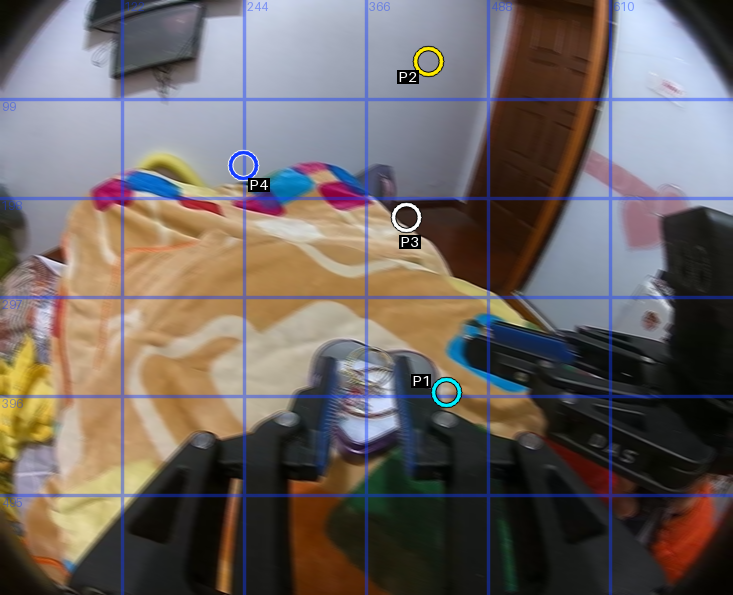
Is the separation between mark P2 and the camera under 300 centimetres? Yes.
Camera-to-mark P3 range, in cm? 190.5
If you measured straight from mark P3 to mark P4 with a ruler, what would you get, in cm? 113.8
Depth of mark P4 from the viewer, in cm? 119.1
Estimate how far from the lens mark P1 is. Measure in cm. 23.5
